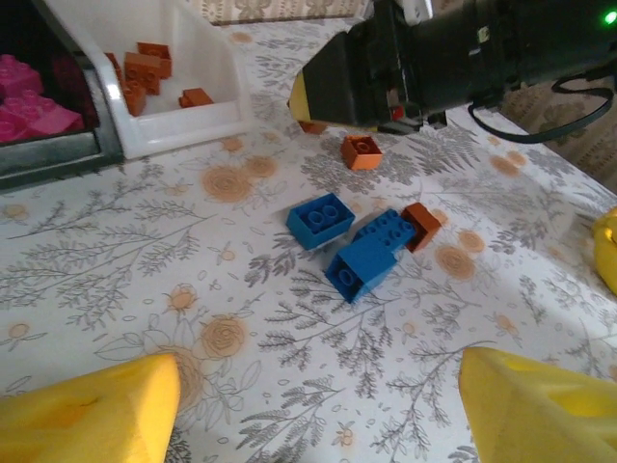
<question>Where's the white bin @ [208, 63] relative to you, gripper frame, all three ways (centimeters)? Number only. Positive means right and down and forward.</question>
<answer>[-10.1, -6.1, 32.1]</answer>
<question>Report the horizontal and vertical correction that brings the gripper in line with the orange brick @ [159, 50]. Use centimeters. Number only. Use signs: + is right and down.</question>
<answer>[-16.5, -7.3]</answer>
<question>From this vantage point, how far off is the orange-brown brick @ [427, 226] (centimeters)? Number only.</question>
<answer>32.2</answer>
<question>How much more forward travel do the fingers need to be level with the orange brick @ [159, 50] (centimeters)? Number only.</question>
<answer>36.9</answer>
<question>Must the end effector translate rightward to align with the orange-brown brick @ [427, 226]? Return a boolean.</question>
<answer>true</answer>
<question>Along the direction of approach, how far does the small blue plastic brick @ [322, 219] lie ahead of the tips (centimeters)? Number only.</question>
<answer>21.0</answer>
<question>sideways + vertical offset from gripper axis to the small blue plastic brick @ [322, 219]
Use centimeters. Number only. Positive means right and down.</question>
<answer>[0.6, 5.2]</answer>
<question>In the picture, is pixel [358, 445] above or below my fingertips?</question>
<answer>below</answer>
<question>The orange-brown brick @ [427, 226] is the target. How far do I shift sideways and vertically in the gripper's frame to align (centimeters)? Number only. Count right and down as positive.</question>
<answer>[9.7, 6.4]</answer>
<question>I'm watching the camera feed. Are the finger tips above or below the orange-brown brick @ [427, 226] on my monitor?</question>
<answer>below</answer>
